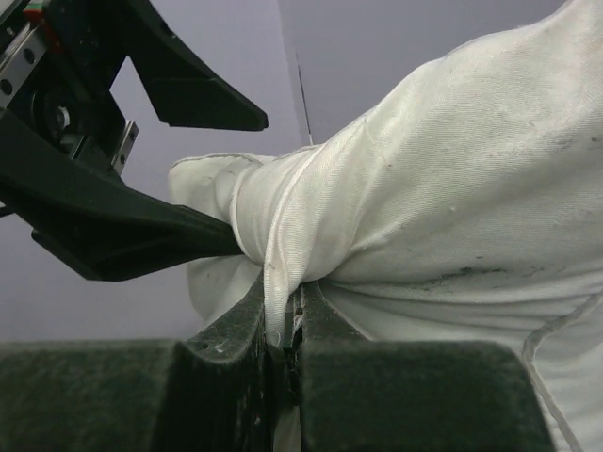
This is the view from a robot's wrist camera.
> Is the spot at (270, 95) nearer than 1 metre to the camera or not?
yes
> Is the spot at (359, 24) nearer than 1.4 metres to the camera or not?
yes
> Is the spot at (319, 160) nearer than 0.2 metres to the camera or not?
yes
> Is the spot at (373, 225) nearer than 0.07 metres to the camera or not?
no
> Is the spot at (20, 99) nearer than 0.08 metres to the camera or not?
no
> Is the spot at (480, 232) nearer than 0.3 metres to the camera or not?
yes
